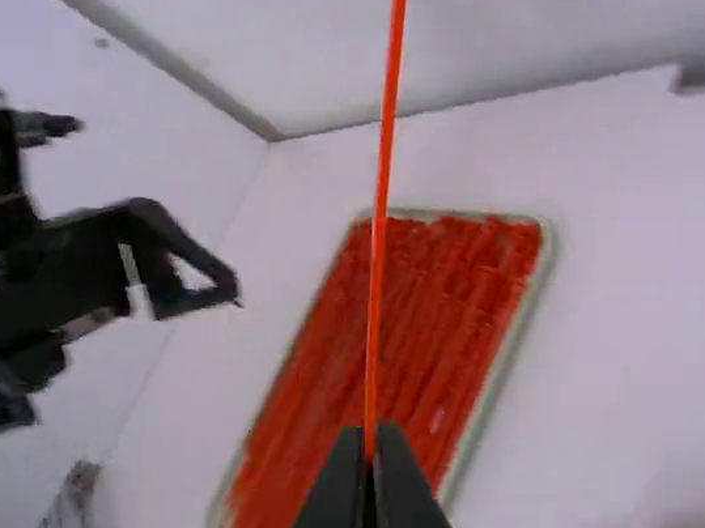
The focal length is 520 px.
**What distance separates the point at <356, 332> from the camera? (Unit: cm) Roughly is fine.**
approximately 47 cm

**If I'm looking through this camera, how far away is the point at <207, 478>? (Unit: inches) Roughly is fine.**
approximately 23 in

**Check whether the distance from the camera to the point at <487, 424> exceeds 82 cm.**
no

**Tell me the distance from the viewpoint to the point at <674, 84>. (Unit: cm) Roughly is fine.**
approximately 35 cm

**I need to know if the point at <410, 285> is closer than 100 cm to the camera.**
yes

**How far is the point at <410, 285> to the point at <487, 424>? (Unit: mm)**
approximately 138 mm

